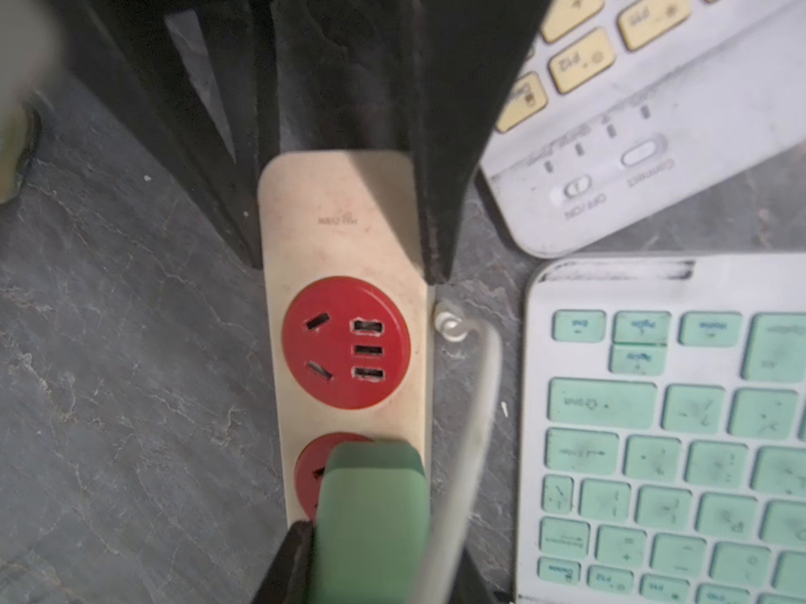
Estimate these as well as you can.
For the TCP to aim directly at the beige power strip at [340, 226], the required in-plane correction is 9 mm left and 57 mm up.
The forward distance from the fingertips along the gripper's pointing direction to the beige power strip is 38 mm.
